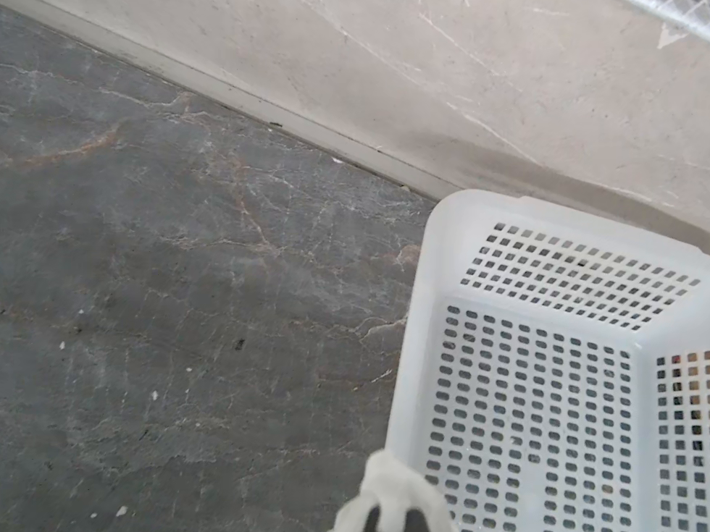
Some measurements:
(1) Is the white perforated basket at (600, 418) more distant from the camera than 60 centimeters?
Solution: no
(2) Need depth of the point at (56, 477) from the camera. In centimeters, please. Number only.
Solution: 33.9
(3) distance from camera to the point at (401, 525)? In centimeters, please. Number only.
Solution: 8.7
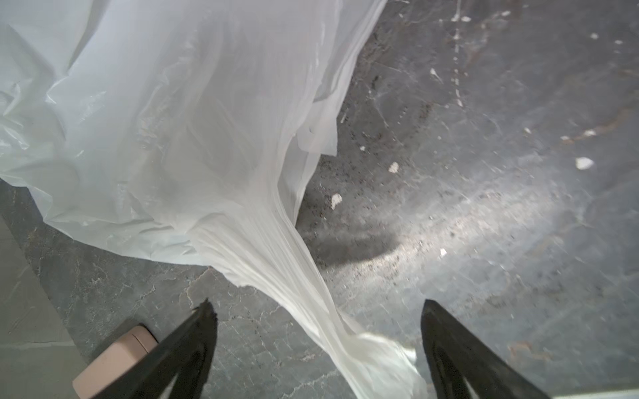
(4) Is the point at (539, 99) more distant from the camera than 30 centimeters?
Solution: no
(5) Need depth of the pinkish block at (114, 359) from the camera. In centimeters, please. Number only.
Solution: 27.2
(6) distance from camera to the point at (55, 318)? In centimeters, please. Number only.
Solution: 34.2
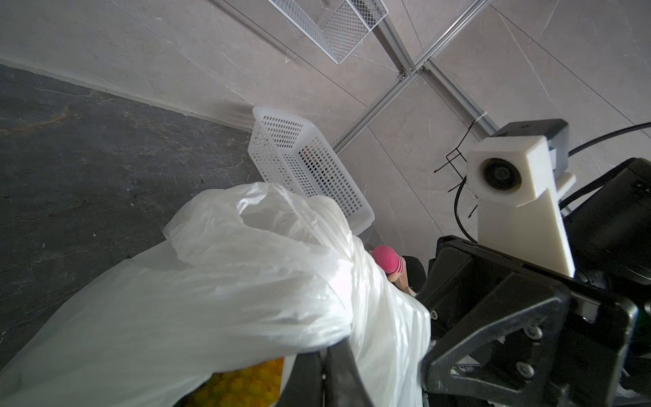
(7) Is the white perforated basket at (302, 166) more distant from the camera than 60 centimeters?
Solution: yes
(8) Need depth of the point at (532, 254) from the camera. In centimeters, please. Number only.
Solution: 13.3
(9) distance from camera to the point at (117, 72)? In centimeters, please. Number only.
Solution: 41.4
